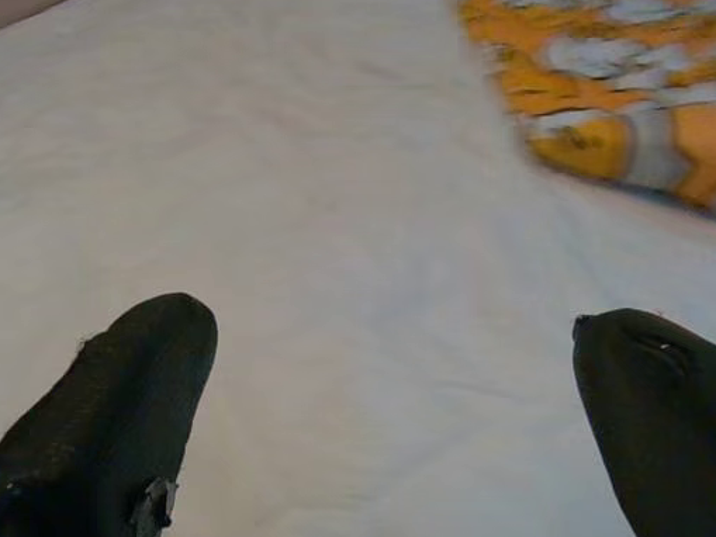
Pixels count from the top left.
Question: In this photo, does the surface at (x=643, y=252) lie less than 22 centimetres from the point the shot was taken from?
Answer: Nope

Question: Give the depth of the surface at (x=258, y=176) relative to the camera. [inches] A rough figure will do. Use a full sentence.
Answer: Relative to the camera, the surface at (x=258, y=176) sits at a depth of 21 inches.

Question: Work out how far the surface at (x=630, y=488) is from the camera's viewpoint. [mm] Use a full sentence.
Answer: Seen from the camera, the surface at (x=630, y=488) lies at a depth of 80 millimetres.

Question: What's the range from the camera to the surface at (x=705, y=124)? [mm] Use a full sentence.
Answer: From the lens, the surface at (x=705, y=124) is about 475 millimetres away.

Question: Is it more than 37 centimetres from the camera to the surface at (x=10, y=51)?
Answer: Yep

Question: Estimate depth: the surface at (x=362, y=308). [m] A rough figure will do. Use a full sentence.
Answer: The surface at (x=362, y=308) lies at roughly 0.39 metres from the camera.

